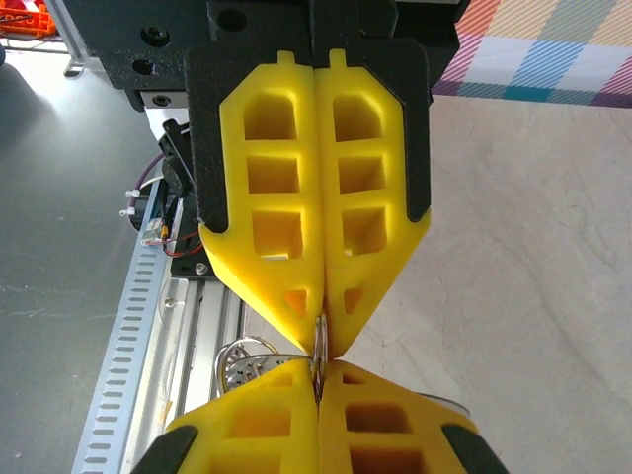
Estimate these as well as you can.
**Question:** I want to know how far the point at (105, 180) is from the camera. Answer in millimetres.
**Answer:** 503 mm

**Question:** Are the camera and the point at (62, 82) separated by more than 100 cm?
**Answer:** No

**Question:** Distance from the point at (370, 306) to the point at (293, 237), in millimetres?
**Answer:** 23 mm

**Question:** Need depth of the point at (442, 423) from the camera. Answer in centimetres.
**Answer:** 6 cm

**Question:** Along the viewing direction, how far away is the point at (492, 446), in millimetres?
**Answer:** 374 mm

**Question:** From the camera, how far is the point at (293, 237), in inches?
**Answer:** 3 in

